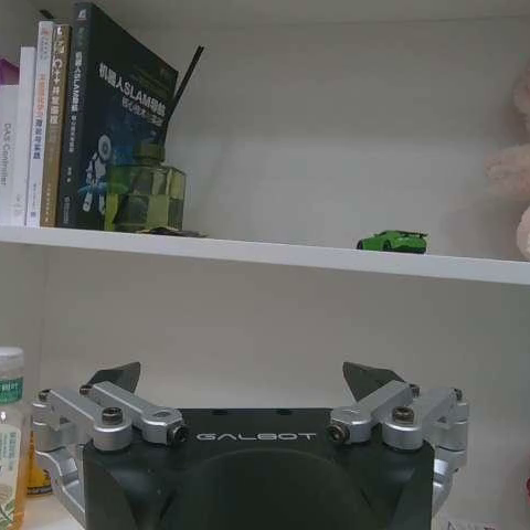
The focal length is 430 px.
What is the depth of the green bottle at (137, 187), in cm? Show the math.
Physical size ~ 9.6 cm
Edge pixels: (107, 187), (184, 187)
Size in pixels = 184 - 107 = 77 px
Distance from the camera = focal length * physical size / size in pixels = 430 * 9.6 / 77 = 53.6 cm
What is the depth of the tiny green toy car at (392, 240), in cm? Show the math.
Physical size ~ 6.3 cm
Edge pixels: (363, 238), (425, 243)
Size in pixels = sqrt((425 - 363)**2 + (243 - 238)**2) = 62 px
Distance from the camera = focal length * physical size / size in pixels = 430 * 6.3 / 62 = 43.7 cm
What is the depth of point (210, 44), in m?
0.632
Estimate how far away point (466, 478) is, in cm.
56.5
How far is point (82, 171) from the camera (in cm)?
48.8
